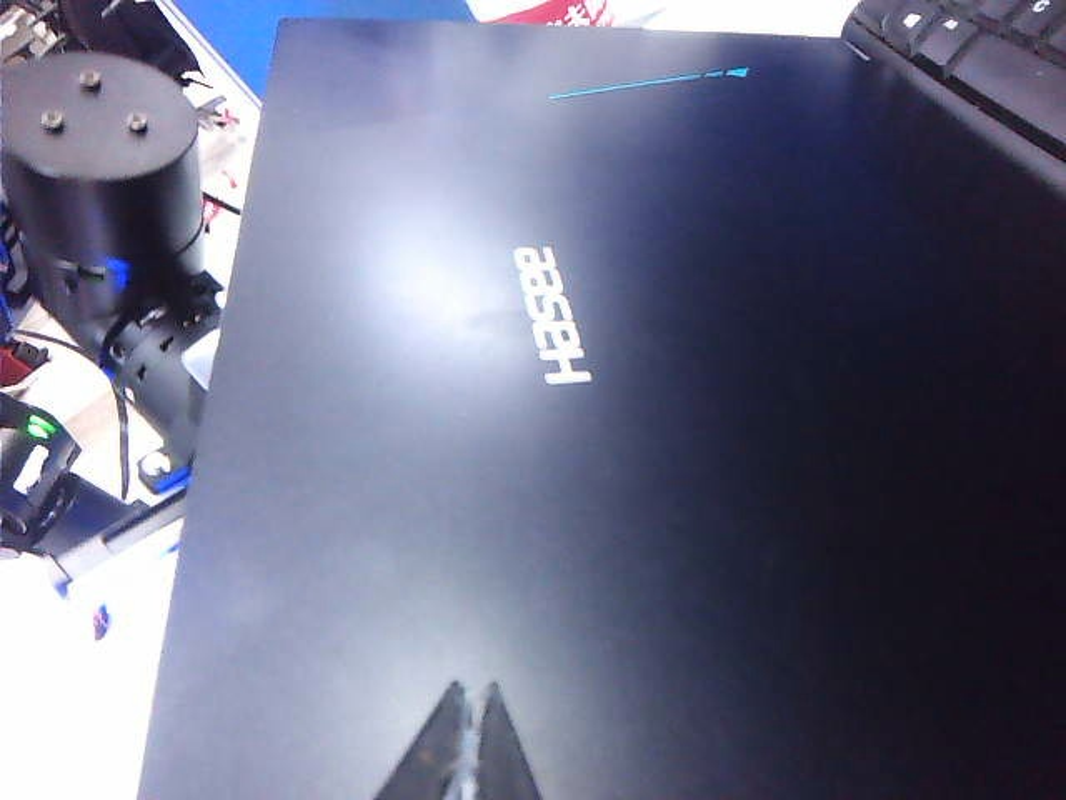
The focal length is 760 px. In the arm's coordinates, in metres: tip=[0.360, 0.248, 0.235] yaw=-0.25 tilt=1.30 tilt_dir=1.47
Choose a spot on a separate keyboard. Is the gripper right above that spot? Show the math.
Separate keyboard: at (985, 50)
Going straight down, the gripper lands at: (568, 754)
Offset right in the image ~ 0.135 m
Offset up in the image ~ 0.255 m
Image right, in the arm's axes = (cos(yaw), sin(yaw)) = (cos(-0.25), sin(-0.25)) = (0.969, -0.247)
Image up, in the arm's axes = (-sin(yaw), cos(yaw)) = (0.247, 0.969)
Move = offset right * image right + offset up * image up = 0.135 * (0.969, -0.247) + 0.255 * (0.247, 0.969) = (0.194, 0.214) m
Goal = tip + move = (0.360, 0.248) + (0.194, 0.214) = (0.554, 0.462) m
Length of the move = sqrt(0.194**2 + 0.214**2) = 0.289 m
Lined up (within 0.02 m)? 0.289 >= 0.02, so no
